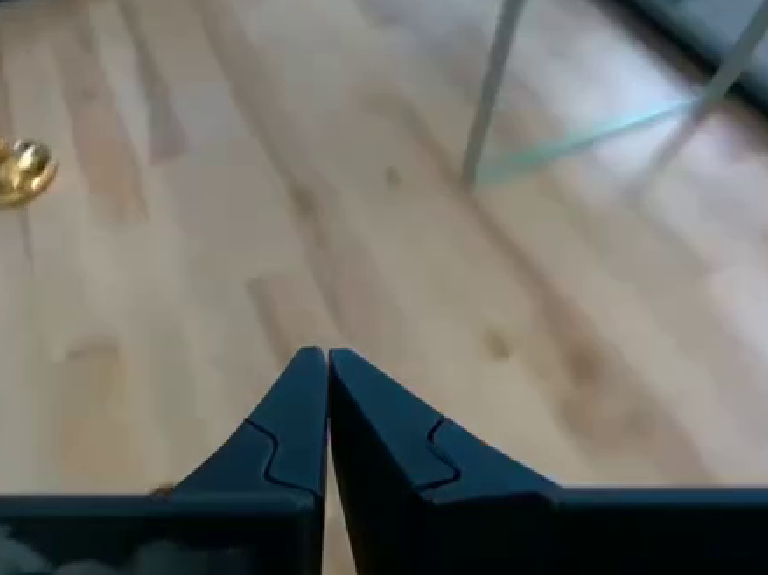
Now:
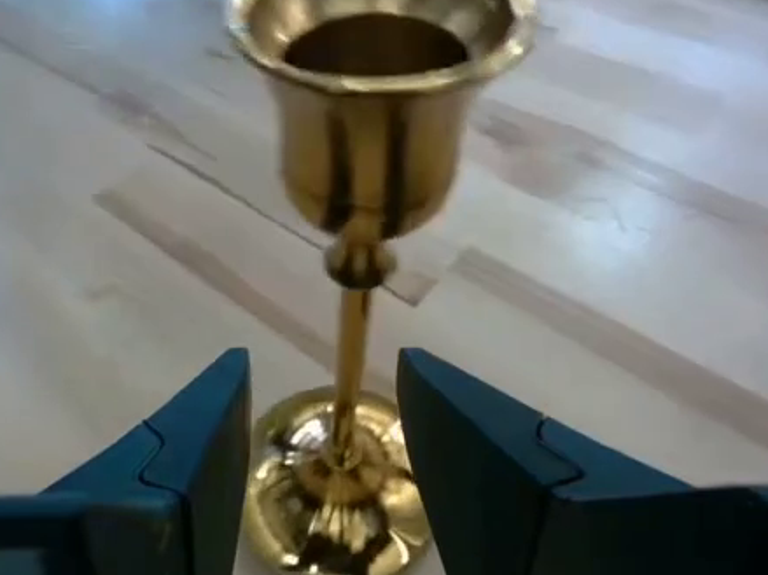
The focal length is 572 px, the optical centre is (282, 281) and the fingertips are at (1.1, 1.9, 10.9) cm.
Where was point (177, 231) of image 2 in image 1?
[285, 334]
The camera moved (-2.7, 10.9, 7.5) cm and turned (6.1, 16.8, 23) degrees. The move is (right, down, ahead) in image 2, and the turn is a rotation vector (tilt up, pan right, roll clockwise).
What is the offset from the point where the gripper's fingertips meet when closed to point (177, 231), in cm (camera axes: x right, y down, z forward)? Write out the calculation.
In image 1: (285, 334)
Lens distortion: small
Corrected for the turn = (285, 334) rotated by (-6.1, -16.8, -23) degrees = (151, 427)
Disparity in y = 427 - 231 = 196 px
Pixels from centre = 427 - 281 = 146 px
Depth = (focal length * move down - pixels from centre * move ahead) / disparity = (572 * 10.9 - 146 * 7.5) / 196 = (6234.8 - 1095) / 196 = 5139.8 / 196 = 26.2 cm
Right of the camera = (x - centre x) * depth / focal length = (177 - 282) * 26.2 / 572 = -4.8 cm
Down from the camera = (y - centre y) * depth / focal length = (231 - 281) * 26.2 / 572 = -2.3 cm
From the fingertips = (right, down, depth) - fingertips = (-4.8, -2.3, 26.2) - (1.1, 1.9, 10.9) = (-5.9, -4.2, 15.3) cm
Between the fingers? no
